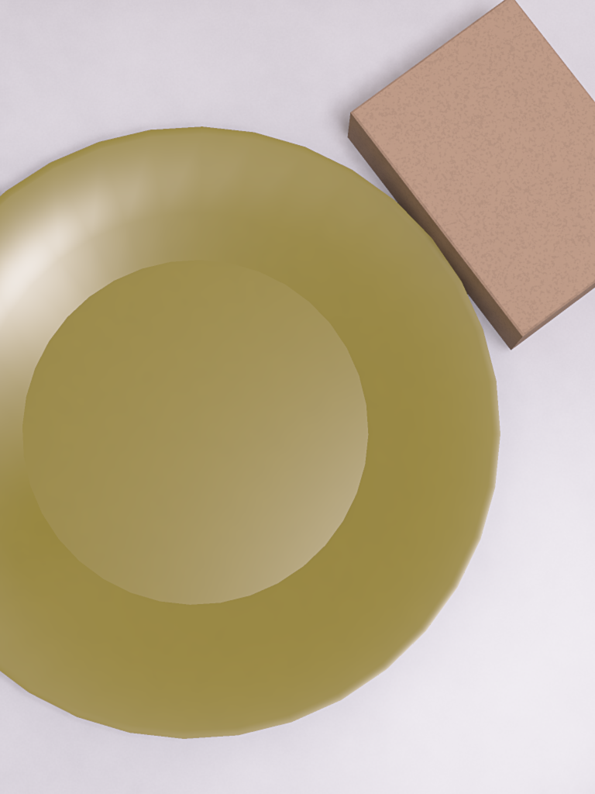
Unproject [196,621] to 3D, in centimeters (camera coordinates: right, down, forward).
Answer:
(-4.0, 8.8, 70.0)

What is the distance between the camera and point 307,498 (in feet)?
2.322

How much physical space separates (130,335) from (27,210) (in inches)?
2.51

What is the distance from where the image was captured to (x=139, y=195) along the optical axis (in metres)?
0.713

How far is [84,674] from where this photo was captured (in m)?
0.689

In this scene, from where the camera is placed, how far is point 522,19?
2.278ft

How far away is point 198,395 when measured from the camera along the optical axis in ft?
2.337

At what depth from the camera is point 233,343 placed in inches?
28.15

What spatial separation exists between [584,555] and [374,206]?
0.528ft

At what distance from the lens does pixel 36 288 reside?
71.2 centimetres

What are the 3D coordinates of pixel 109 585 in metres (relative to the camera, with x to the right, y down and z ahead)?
(-0.074, 0.074, 0.703)

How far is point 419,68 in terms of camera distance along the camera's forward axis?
2.271 ft

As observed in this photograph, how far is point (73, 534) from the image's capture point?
27.80 inches

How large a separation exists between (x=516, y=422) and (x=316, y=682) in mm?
131

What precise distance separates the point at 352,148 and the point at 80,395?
149mm

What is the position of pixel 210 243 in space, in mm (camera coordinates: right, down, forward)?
(-35, -61, 717)

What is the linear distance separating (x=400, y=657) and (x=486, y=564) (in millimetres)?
50

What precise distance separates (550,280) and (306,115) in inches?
4.93

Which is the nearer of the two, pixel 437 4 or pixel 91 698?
pixel 91 698
